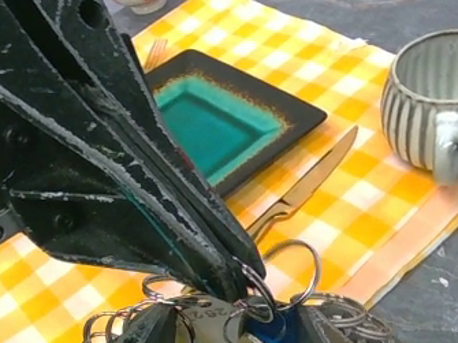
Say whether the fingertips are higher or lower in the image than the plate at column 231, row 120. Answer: lower
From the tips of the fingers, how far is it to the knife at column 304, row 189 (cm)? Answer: 29.7 centimeters
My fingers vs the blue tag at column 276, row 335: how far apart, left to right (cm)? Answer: right by 1.2 centimeters
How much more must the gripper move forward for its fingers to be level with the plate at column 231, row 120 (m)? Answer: 0.331 meters
